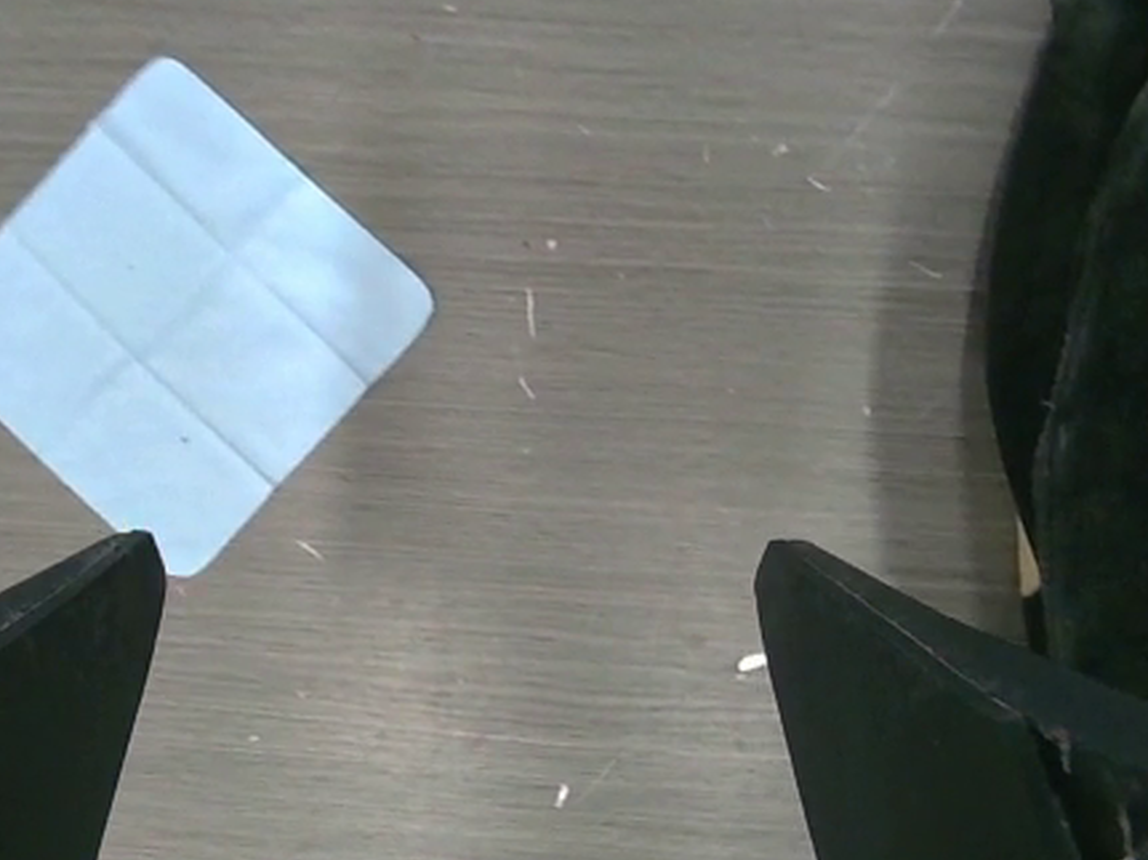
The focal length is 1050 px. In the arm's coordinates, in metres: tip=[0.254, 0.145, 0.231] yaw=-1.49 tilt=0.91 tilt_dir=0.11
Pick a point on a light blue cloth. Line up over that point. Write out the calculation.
Light blue cloth: at (179, 312)
Where the gripper would land: (489, 513)
Gap right in the picture ≈ -0.110 m
Gap up in the picture ≈ 0.072 m
Picture right, in the arm's axes = (cos(yaw), sin(yaw)) = (cos(-1.49), sin(-1.49)) = (0.081, -0.997)
Picture up, in the arm's axes = (-sin(yaw), cos(yaw)) = (0.997, 0.081)
Move = gap right × picture right + gap up × picture up = -0.110 × (0.081, -0.997) + 0.072 × (0.997, 0.081) = (0.063, 0.116) m
New position = tip + move = (0.254, 0.145) + (0.063, 0.116) = (0.317, 0.261) m
Distance to move = √(0.063² + 0.116²) = 0.132 m
Lined up before the move (within 0.02 m)? 0.132 ≥ 0.02, so no
